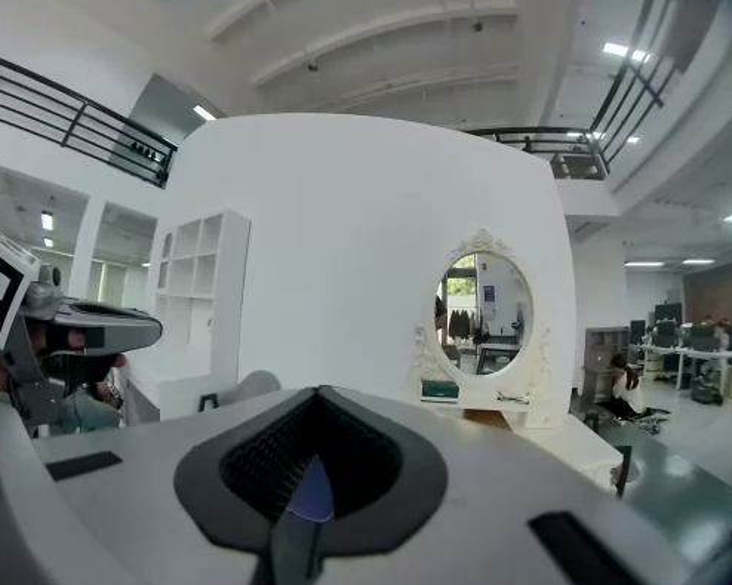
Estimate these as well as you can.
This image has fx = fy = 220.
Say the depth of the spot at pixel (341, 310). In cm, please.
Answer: 123 cm.
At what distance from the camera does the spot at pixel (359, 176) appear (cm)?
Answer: 128 cm.
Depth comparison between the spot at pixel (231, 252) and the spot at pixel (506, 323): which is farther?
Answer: The spot at pixel (231, 252).
